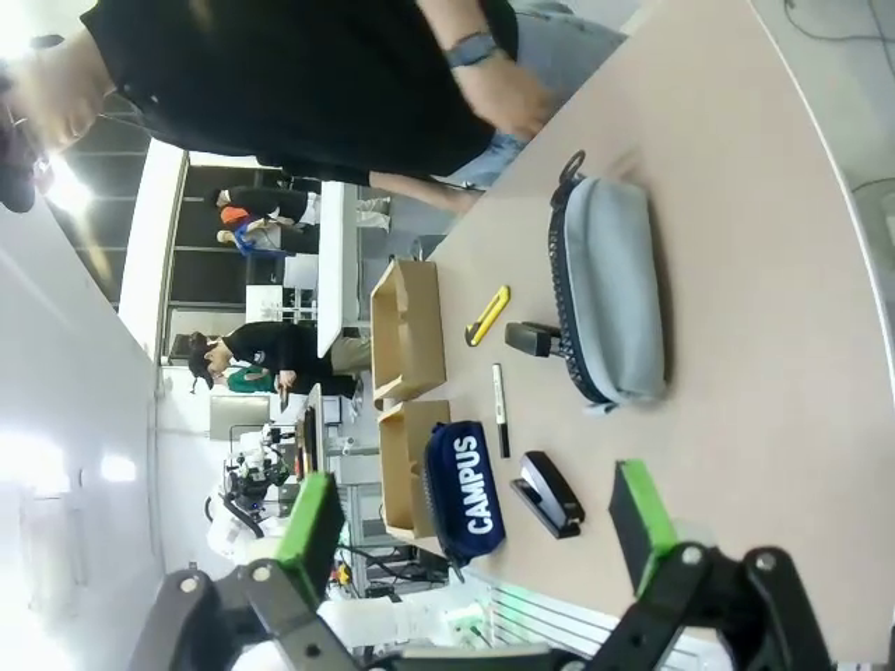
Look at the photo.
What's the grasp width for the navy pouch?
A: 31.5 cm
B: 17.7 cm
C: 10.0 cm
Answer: C
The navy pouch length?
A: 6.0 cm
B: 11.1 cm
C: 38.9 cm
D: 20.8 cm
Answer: D
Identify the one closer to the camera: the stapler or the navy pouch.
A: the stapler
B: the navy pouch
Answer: A
